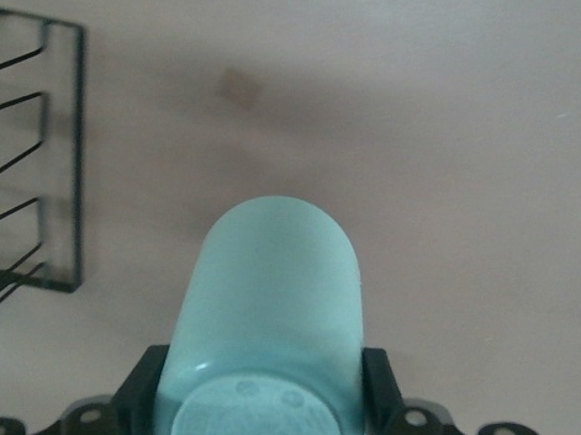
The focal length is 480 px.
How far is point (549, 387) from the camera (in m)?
0.44
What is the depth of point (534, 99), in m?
0.34
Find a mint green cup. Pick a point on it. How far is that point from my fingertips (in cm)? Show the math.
Where the fingertips would meet: pixel (270, 370), depth ≈ 16.4 cm
Mint green cup: pixel (258, 409), depth ≈ 12.2 cm
Forward = object depth − fingertip depth = 12.2 − 16.4 = -4.2 cm
Right of the fingertips ≈ 0.0 cm
Down from the fingertips ≈ -0.5 cm
Total distance = √(forward² + right² + down²) = √((-4.2)² + 0.0² + (-0.5)²) = 4.2 cm
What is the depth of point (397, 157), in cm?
36.7
